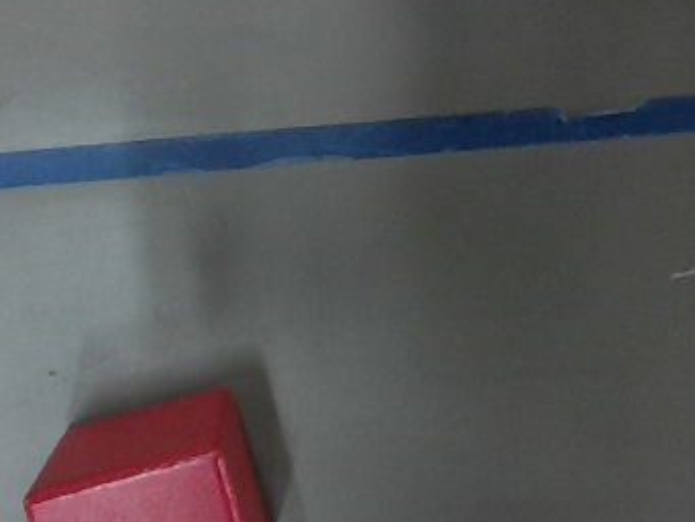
Prompt: Give me the depth of point x=541, y=423. A rough figure will do.
Response: 27 cm

Prompt: Give me the depth of point x=182, y=249. A rough figure will do.
Response: 26 cm

Prompt: Give me the depth of point x=522, y=414. A rough figure will do.
Response: 27 cm

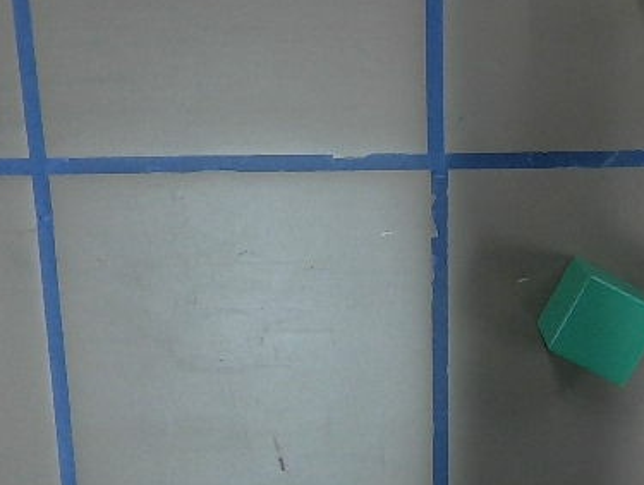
Prompt: Give me the depth of point x=581, y=226. A rough figure will do.
Response: 47 cm

Prompt: Give me the depth of point x=98, y=430. A rough figure will do.
Response: 53 cm

Prompt: Give me the depth of point x=591, y=356. A rough figure will do.
Response: 43 cm

